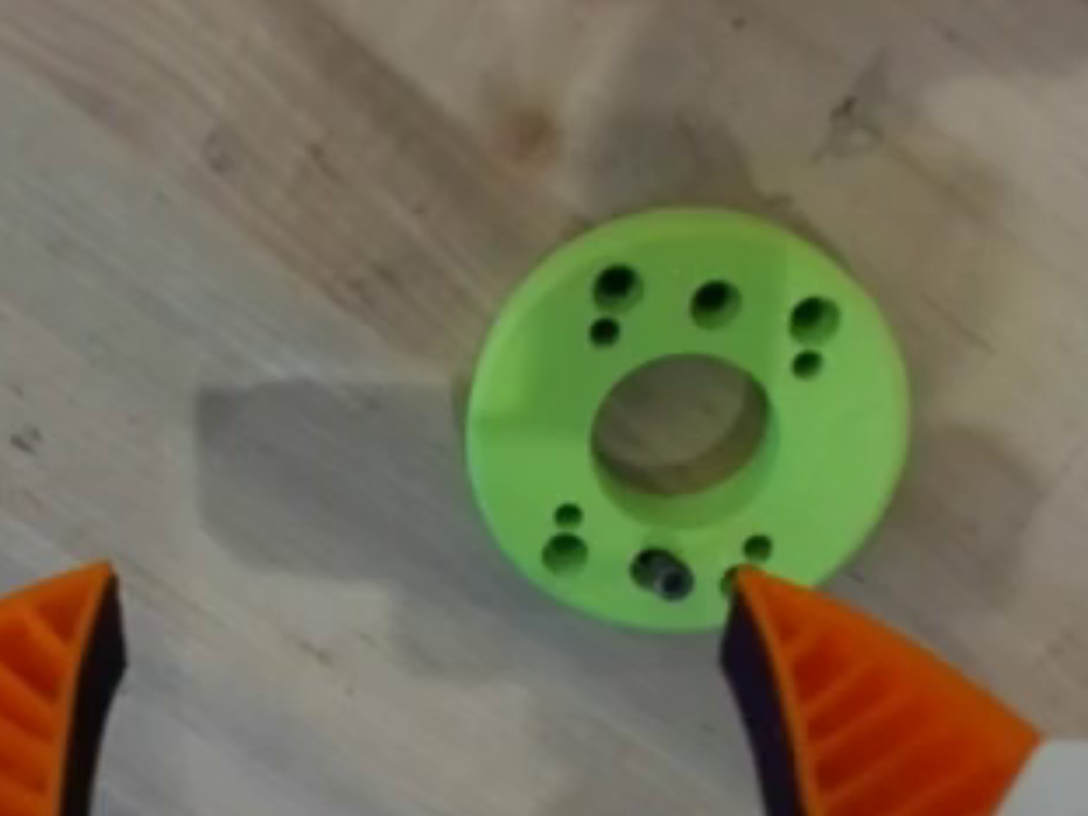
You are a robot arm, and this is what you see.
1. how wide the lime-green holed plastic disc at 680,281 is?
0.091 meters.
